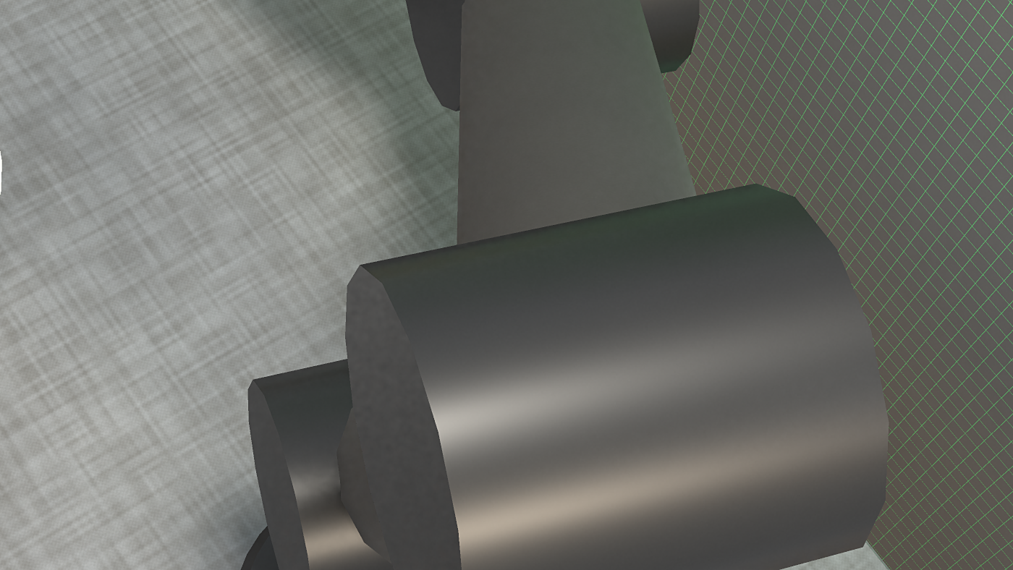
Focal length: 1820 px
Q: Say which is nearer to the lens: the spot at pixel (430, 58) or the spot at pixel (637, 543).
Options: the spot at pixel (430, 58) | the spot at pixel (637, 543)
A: the spot at pixel (637, 543)
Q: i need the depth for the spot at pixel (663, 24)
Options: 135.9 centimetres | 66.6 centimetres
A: 66.6 centimetres
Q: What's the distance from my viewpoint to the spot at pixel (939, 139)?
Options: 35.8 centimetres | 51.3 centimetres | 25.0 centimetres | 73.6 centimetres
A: 73.6 centimetres
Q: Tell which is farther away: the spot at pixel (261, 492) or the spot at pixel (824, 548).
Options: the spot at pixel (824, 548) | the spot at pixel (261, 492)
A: the spot at pixel (261, 492)
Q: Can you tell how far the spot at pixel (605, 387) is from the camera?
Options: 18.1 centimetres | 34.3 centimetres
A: 34.3 centimetres
